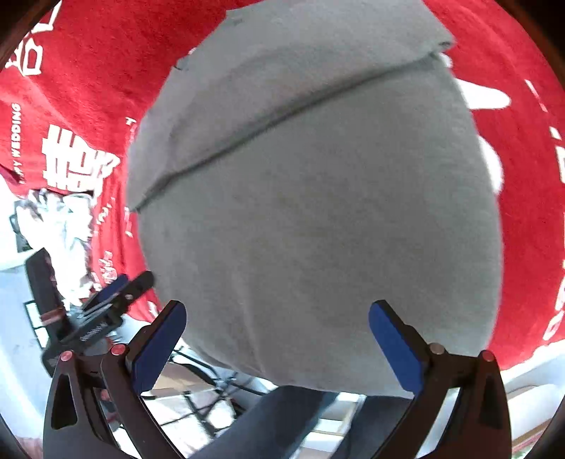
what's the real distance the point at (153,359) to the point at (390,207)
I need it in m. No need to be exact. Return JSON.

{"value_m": 0.14}

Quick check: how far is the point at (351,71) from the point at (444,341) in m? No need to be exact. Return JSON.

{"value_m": 0.20}

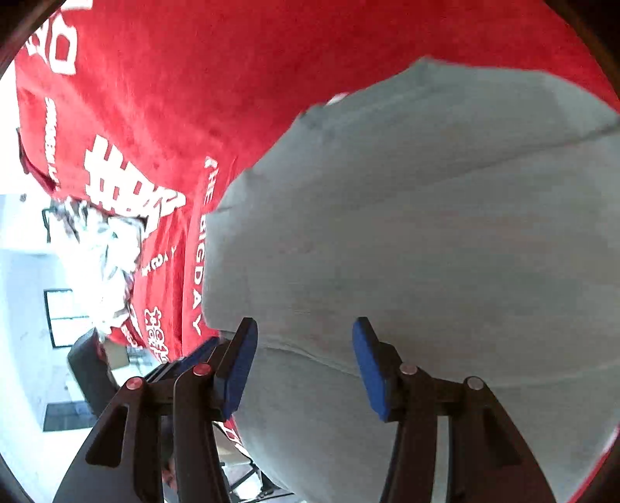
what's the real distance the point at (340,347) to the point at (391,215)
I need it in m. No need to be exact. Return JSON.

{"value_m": 0.11}

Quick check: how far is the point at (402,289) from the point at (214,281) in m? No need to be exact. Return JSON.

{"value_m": 0.25}

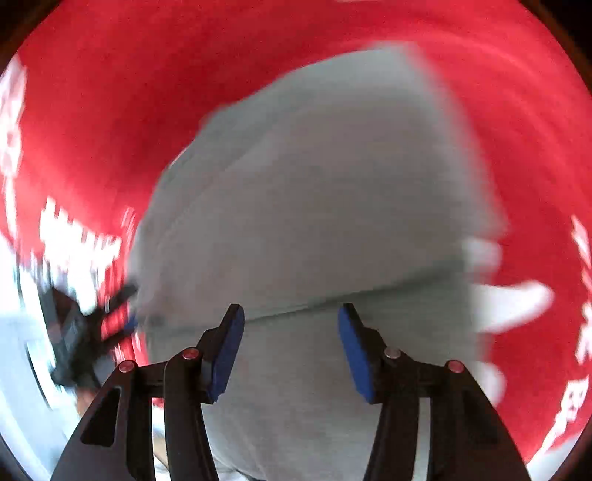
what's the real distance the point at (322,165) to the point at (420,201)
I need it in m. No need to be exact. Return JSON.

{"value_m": 0.07}

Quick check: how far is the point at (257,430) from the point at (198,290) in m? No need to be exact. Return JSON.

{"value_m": 0.15}

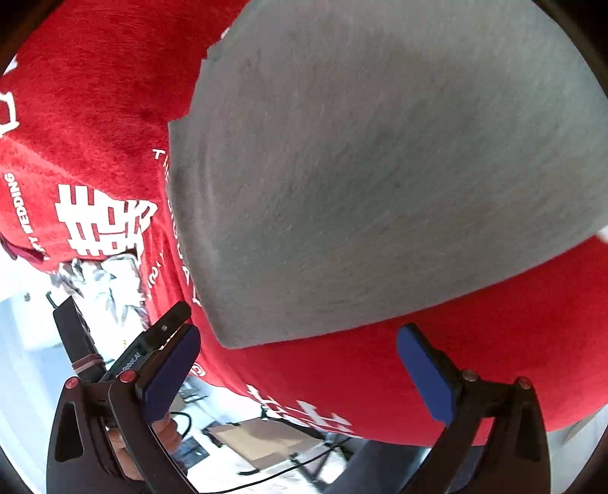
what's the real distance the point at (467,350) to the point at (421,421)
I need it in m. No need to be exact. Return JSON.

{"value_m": 0.08}

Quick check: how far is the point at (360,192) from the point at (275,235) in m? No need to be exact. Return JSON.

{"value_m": 0.07}

